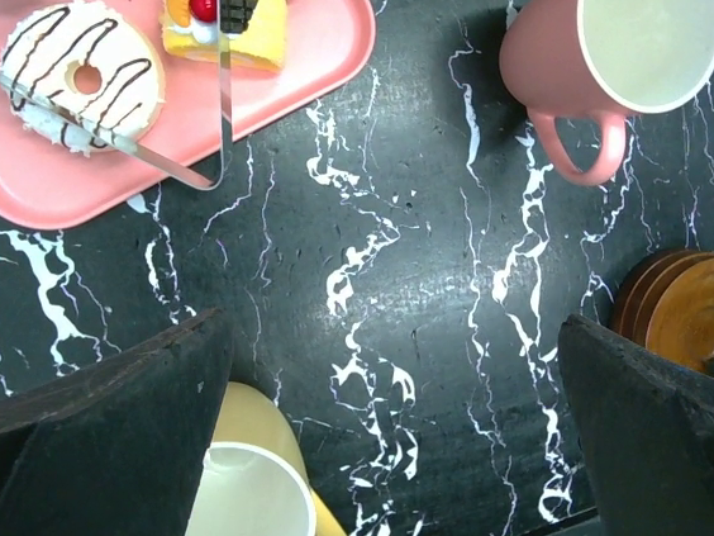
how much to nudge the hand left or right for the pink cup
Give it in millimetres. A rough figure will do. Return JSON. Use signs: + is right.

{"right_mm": 114}

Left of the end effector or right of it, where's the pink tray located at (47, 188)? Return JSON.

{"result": "left"}

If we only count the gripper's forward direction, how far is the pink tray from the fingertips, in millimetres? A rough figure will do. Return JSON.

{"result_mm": 120}

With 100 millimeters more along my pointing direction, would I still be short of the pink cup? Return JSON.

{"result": true}

